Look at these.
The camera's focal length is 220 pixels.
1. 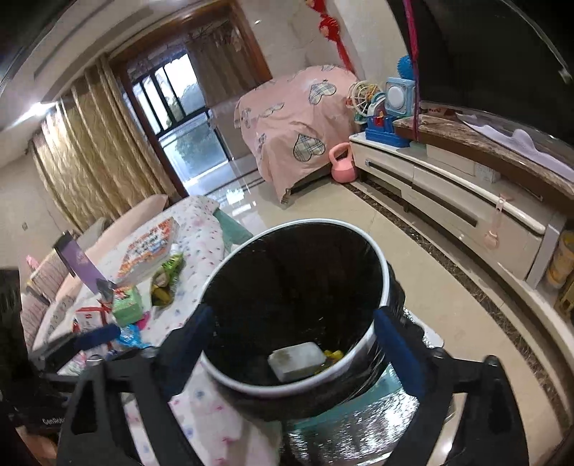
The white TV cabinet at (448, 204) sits 2.1 feet from the camera.
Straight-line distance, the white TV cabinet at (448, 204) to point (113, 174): 9.2 feet.
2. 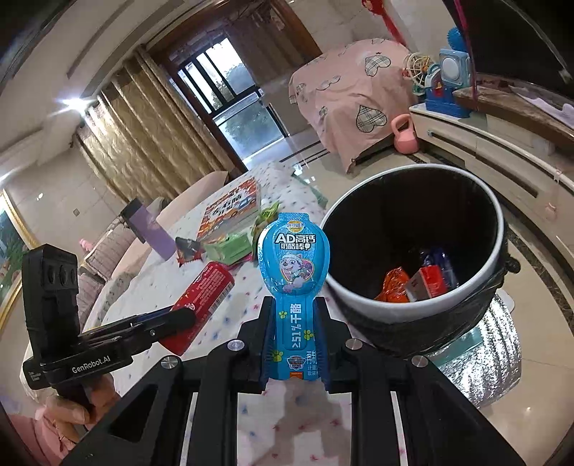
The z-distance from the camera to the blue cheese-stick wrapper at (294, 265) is 0.4 feet.
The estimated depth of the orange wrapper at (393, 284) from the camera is 1.0 feet.
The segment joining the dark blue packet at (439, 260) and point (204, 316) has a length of 0.9 feet.
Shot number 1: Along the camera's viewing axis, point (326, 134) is 4.2 feet out.
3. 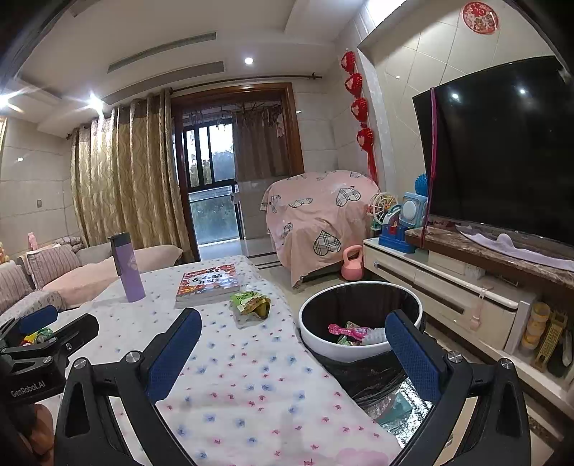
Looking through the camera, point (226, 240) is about 12.9 feet away.
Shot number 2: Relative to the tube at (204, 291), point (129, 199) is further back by 7.0 feet.
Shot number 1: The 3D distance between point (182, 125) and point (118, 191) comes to 6.0 feet.
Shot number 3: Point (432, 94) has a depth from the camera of 2.5 feet.
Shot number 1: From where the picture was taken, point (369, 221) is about 3.4 feet away.
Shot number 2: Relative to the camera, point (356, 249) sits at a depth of 0.9 feet.
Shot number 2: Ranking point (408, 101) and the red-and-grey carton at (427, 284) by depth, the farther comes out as point (408, 101).
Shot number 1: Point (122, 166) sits 5.6 feet from the camera.
